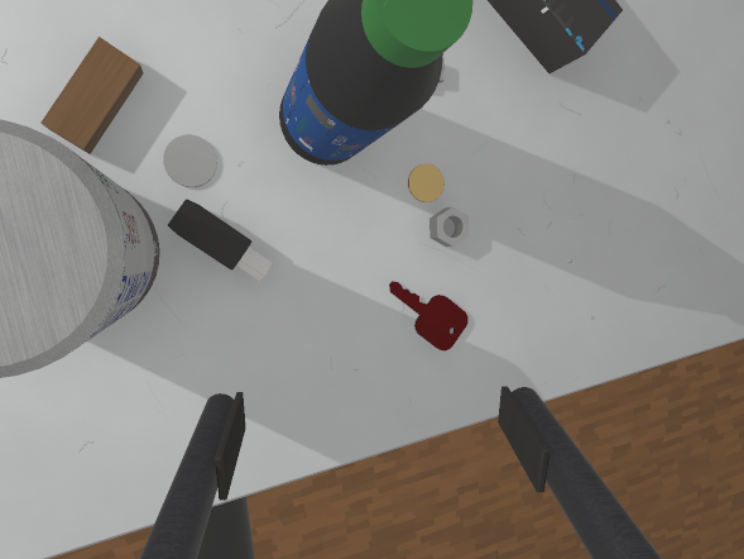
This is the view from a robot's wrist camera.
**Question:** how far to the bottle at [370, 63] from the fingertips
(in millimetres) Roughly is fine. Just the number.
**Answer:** 106

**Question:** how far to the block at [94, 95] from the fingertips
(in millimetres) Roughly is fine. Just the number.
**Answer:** 193

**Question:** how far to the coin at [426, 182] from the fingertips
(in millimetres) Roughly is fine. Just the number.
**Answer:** 173

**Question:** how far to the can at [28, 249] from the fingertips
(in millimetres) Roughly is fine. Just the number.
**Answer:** 107

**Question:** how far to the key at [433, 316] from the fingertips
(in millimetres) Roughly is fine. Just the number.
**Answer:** 153

